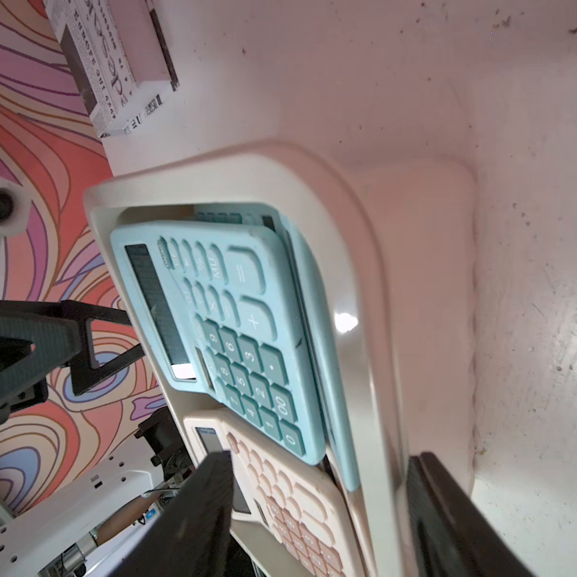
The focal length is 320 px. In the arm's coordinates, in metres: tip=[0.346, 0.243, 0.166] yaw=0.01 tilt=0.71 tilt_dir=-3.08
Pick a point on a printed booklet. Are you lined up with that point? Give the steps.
Printed booklet: at (114, 66)
Spot straight below the gripper: (352, 444)
Gap right in the picture ≈ -0.373 m
Gap up in the picture ≈ 0.118 m
Picture right, in the arm's axes = (cos(yaw), sin(yaw)) = (cos(0.01), sin(0.01)) = (1.000, 0.010)
Picture up, in the arm's axes = (-sin(yaw), cos(yaw)) = (-0.010, 1.000)
Move = gap right * picture right + gap up * picture up = -0.373 * (1.000, 0.010) + 0.118 * (-0.010, 1.000) = (-0.374, 0.114) m
New position = tip + move = (0.346, 0.243) + (-0.374, 0.114) = (-0.028, 0.357) m
Length of the move = sqrt((-0.374)^2 + 0.114^2) = 0.391 m
Lined up (within 0.02 m)? 0.391 >= 0.02, so no
